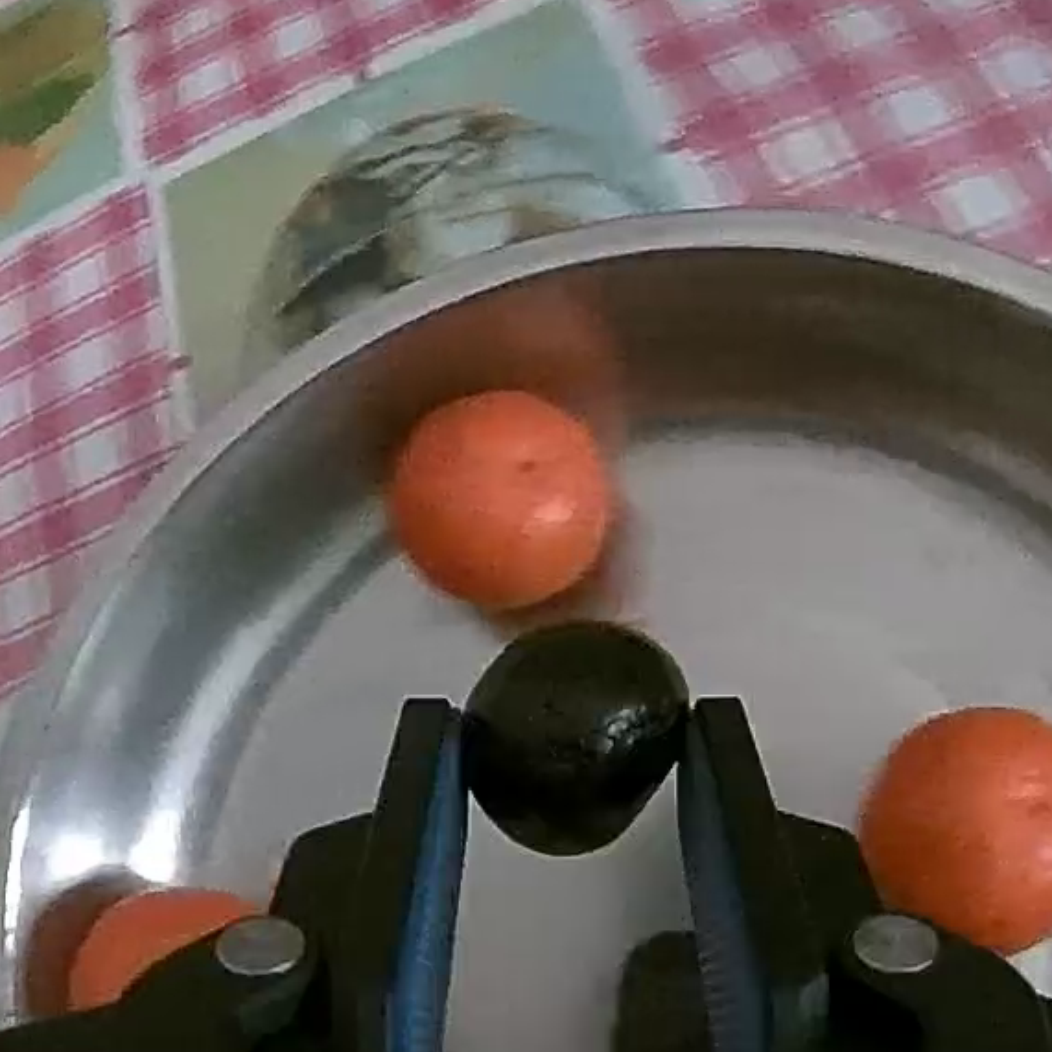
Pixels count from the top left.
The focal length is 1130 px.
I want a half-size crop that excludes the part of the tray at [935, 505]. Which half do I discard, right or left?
right

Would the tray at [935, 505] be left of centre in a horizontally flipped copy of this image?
yes

